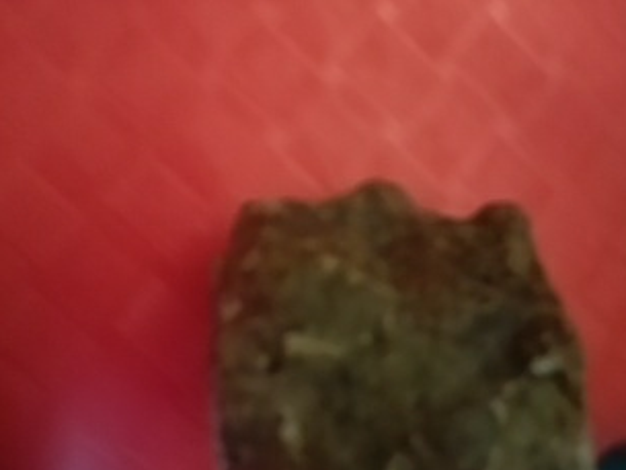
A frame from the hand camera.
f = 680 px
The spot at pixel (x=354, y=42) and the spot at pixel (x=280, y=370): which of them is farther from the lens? The spot at pixel (x=354, y=42)
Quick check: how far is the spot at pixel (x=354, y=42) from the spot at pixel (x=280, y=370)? Around 38 millimeters
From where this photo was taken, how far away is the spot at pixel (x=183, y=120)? Around 66 millimeters
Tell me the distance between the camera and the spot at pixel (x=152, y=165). Around 65 millimeters
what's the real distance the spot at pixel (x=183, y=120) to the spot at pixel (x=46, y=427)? Around 32 millimeters
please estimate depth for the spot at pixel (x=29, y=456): Around 63 millimeters
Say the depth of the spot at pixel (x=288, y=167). Around 67 millimeters
